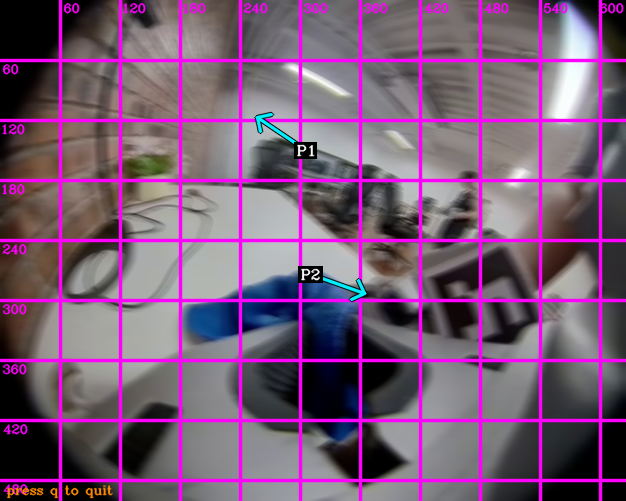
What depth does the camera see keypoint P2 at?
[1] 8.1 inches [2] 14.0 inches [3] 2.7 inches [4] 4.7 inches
4
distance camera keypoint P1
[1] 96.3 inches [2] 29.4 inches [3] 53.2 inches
1
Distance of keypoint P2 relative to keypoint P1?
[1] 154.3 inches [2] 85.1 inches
1
